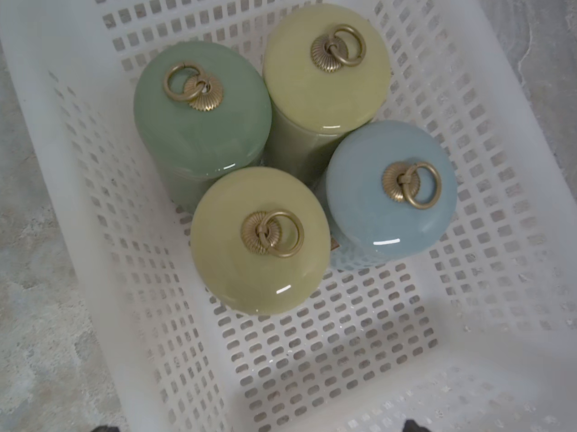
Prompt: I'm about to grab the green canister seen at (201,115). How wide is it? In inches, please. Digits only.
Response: 2.9

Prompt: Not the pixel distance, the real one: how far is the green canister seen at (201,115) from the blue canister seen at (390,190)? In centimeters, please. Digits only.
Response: 11.3

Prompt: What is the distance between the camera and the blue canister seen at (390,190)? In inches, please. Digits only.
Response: 6.8

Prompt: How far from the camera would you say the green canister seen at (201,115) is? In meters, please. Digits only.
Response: 0.169

